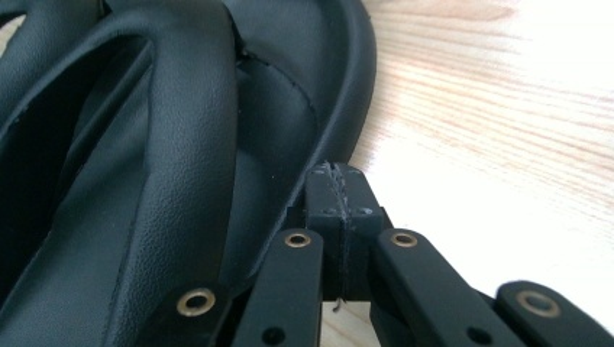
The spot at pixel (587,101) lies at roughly 116 millimetres from the camera.
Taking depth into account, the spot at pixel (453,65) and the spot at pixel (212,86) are 109 millimetres apart.
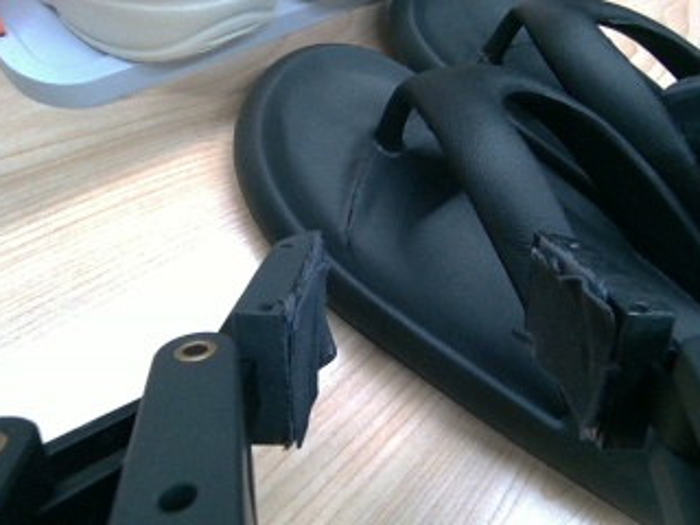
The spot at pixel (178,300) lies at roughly 165 millimetres from the camera.
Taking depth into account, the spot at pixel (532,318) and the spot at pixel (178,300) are 116 millimetres apart.
